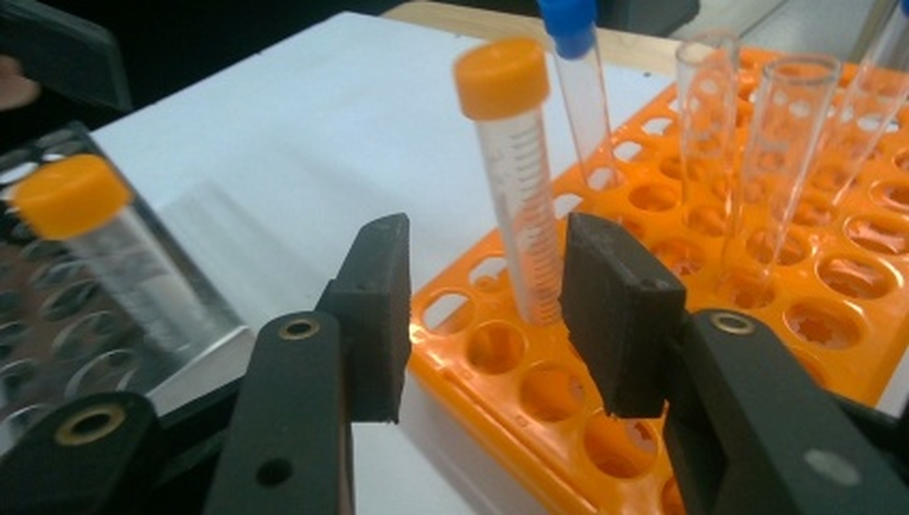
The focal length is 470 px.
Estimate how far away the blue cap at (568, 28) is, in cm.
14.6
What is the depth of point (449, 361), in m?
0.147
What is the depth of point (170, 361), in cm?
13.5
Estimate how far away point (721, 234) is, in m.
0.163
